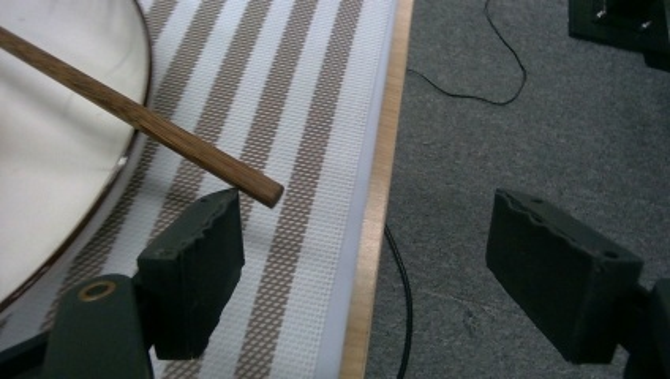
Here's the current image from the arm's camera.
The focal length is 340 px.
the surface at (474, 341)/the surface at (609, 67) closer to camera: The surface at (474, 341).
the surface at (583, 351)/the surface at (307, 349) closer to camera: The surface at (583, 351).
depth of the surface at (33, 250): 0.115 metres.
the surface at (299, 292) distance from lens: 0.124 metres.
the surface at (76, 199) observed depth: 0.122 metres.
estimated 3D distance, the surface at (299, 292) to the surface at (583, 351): 0.084 metres.
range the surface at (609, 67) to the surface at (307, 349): 1.286 metres.
